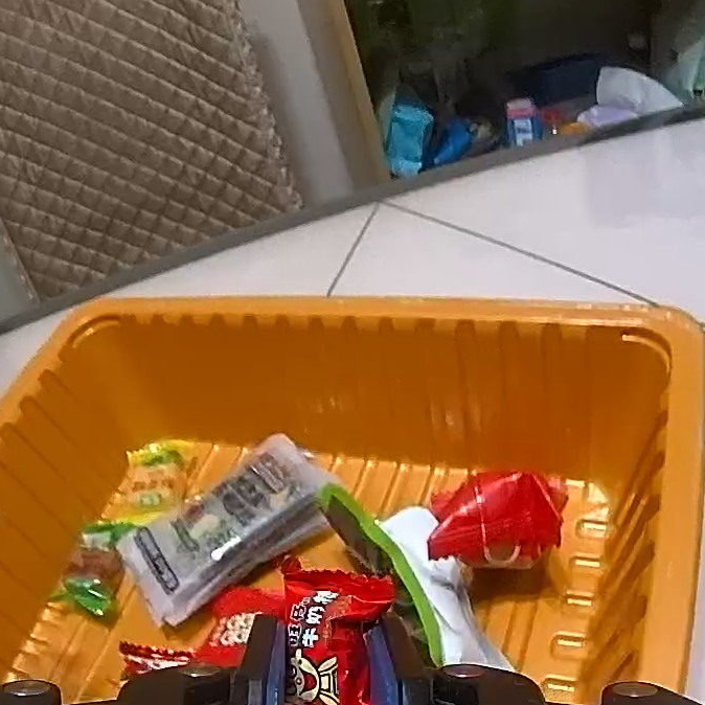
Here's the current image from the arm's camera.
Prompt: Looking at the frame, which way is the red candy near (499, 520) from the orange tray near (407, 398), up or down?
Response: Down

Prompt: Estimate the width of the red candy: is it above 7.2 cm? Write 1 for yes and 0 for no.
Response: 0

